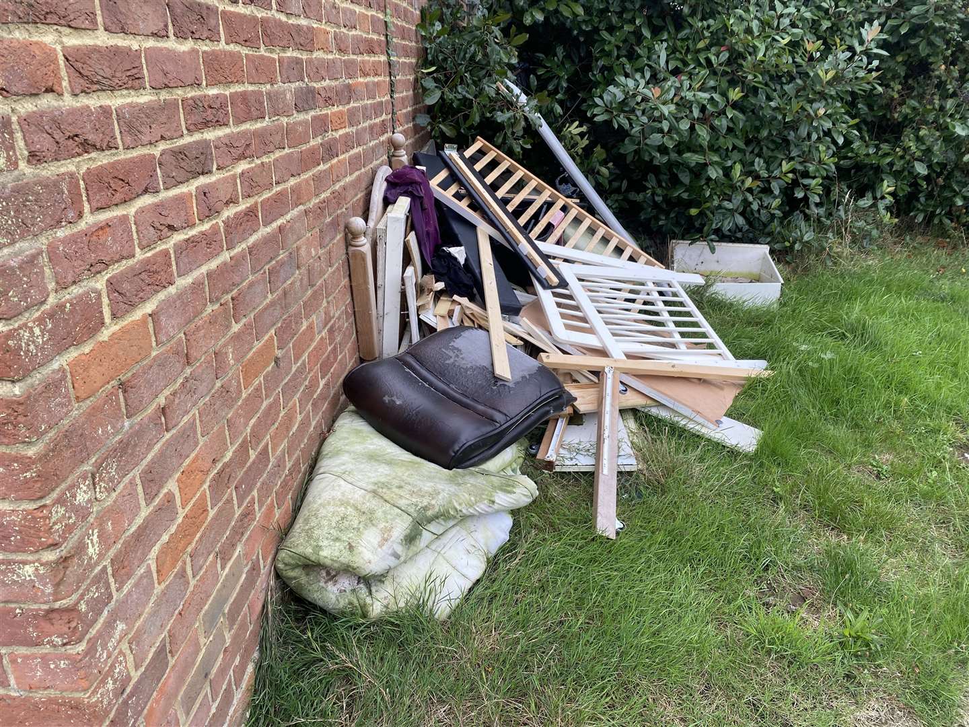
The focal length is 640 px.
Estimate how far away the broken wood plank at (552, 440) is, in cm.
300.8
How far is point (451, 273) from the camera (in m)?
3.633
